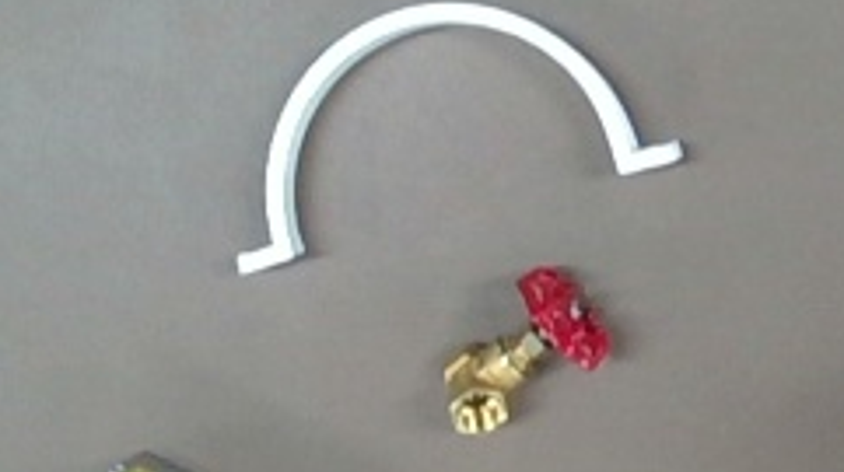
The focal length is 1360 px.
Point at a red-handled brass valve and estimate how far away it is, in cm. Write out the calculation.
Location: (492, 368)
Edge pixels: (448, 389), (585, 305)
Size in pixels = √((585 − 448)² + (389 − 305)²) = 161 px
Real size ≈ 7.3 cm
Depth = focal length × real size ÷ size in pixels = 1360 × 7.3 ÷ 161 = 61.7 cm
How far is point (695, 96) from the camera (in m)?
0.602
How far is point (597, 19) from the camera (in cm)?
59.8
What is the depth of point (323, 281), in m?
0.619
